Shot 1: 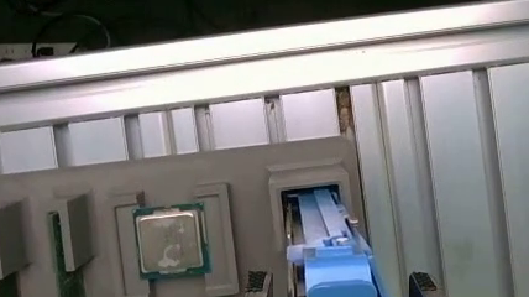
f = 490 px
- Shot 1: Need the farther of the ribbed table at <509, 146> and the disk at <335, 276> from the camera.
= ribbed table
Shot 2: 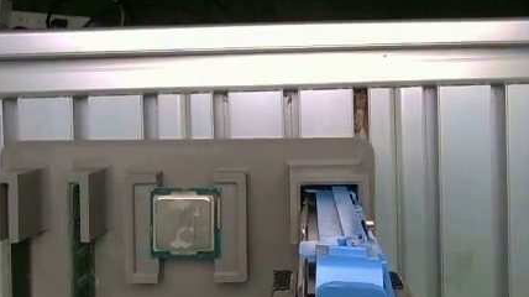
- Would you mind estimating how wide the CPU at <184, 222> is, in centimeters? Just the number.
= 3.6
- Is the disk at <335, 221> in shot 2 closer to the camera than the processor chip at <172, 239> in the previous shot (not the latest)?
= Yes.
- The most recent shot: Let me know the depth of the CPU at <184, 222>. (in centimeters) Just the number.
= 25.7
